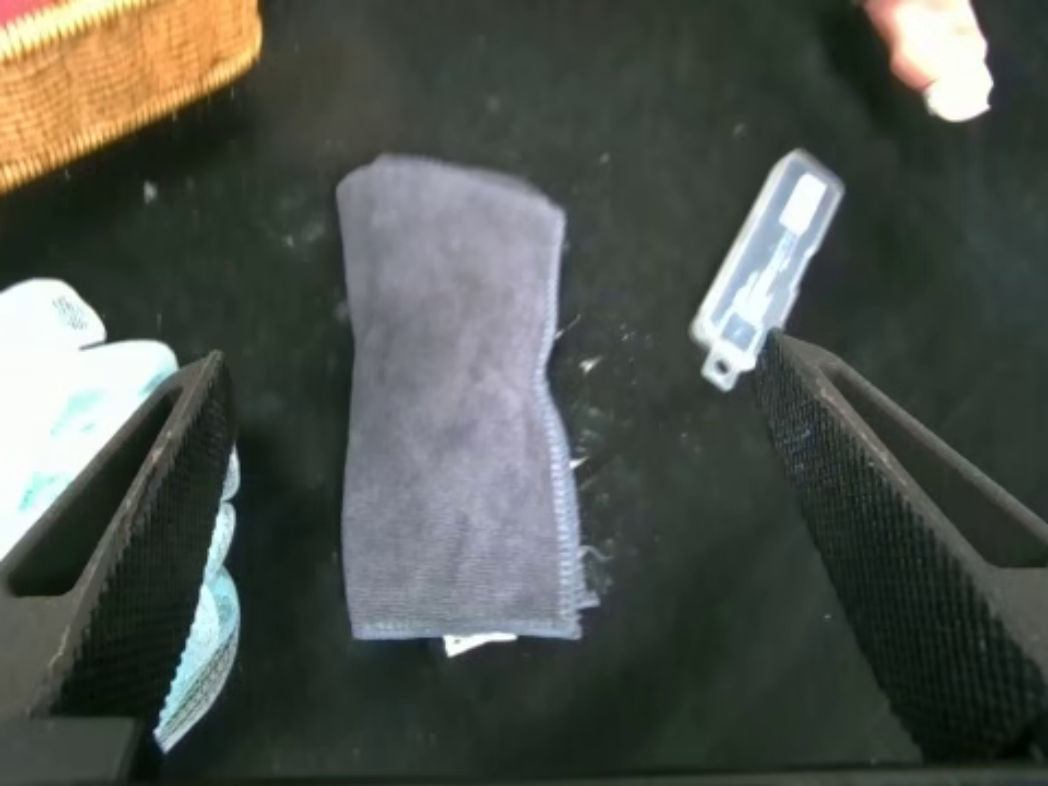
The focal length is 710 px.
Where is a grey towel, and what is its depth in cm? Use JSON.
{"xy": [459, 525], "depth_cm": 25.2}
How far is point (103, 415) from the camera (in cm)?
17.2
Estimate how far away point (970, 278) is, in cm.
39.1
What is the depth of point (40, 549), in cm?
7.8
